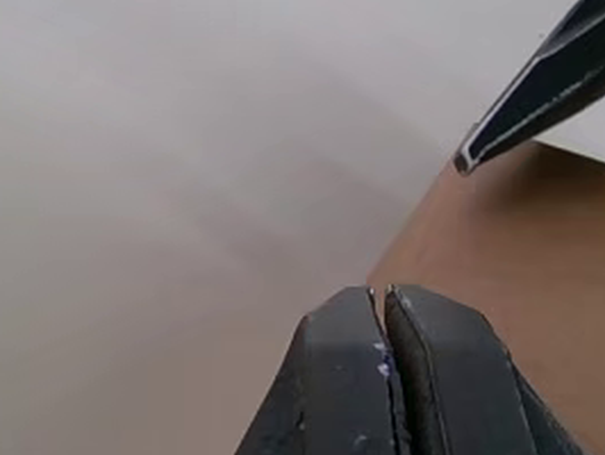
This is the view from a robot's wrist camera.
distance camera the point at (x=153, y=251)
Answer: Approx. 18.8 centimeters
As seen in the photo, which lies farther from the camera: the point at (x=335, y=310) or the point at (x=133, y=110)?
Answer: The point at (x=133, y=110)
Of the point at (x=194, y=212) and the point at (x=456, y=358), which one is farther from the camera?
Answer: The point at (x=194, y=212)
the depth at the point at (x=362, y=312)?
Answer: Approx. 8.3 centimeters
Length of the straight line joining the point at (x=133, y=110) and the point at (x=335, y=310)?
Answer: Approx. 14.5 centimeters
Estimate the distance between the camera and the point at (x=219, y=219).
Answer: Approx. 20.5 centimeters
